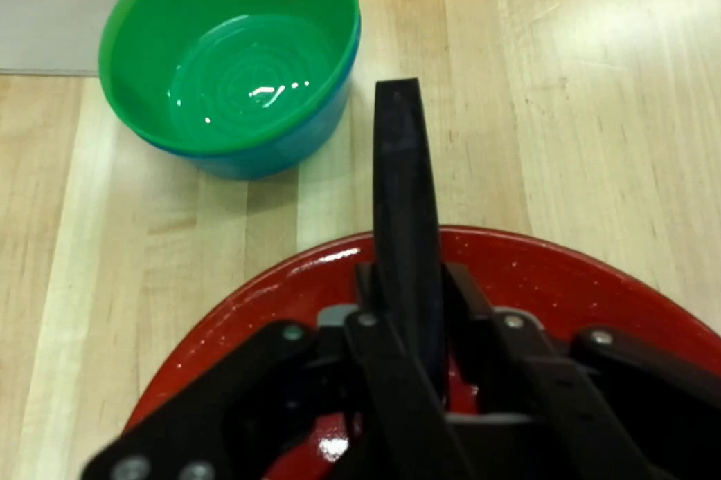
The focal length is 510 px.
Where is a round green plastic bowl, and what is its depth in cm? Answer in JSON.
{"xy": [251, 69], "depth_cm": 26.6}
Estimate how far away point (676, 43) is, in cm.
23.8
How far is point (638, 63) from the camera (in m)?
0.239
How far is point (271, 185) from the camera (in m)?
0.257
